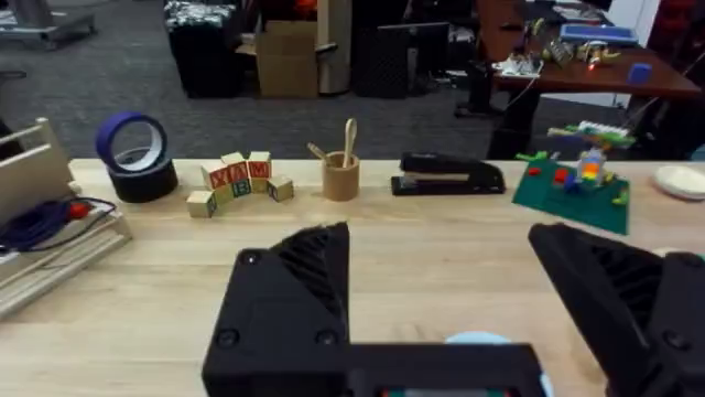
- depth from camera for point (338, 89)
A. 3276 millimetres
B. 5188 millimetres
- A
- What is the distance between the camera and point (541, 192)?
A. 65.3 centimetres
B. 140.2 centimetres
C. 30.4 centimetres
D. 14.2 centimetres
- A
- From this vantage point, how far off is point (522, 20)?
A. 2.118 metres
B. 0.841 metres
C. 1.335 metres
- A
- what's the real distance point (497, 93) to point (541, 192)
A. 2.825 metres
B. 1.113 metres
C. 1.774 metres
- A
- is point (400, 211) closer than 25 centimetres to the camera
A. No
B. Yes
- A
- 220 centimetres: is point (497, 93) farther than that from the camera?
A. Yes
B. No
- A
